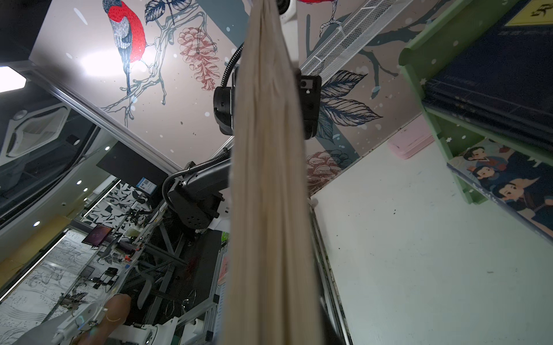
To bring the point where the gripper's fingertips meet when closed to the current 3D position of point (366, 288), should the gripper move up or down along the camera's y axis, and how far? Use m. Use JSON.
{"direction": "down", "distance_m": 0.212}

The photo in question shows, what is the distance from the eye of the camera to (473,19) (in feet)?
0.814

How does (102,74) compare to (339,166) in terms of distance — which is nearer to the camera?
(102,74)

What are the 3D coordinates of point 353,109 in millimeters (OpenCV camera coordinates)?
(280, -201, 698)

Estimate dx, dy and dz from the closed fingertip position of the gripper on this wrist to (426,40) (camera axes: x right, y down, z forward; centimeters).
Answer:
(19.6, -20.7, 15.8)

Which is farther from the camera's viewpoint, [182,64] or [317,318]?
[182,64]

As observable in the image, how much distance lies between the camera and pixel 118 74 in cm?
60.6

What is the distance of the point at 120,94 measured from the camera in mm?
633

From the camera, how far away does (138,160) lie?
83.4 cm

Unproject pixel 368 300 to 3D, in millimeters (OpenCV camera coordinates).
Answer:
(211, 279, 441)

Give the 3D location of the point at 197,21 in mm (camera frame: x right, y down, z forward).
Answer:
(-223, -395, 552)

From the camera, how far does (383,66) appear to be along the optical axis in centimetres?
63.2

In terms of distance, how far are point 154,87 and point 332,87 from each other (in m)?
0.584

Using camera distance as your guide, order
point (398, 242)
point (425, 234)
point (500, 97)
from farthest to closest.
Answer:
point (398, 242), point (425, 234), point (500, 97)

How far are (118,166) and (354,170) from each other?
36.93 inches

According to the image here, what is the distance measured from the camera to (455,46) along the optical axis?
263mm

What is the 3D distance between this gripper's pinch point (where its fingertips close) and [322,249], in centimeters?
56.3

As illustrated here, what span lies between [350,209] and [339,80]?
39.9 centimetres

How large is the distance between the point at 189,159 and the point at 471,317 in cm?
83.7

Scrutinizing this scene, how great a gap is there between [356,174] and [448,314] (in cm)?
41.0

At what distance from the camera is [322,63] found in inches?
22.99

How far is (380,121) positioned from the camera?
0.723 m

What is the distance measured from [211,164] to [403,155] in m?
0.543

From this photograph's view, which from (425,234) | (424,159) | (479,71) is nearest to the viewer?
(479,71)

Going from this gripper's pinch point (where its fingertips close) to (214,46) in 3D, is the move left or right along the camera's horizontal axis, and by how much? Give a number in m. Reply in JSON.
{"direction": "left", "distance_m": 0.183}

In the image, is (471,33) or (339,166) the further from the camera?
(339,166)

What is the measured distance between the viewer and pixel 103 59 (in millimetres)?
584
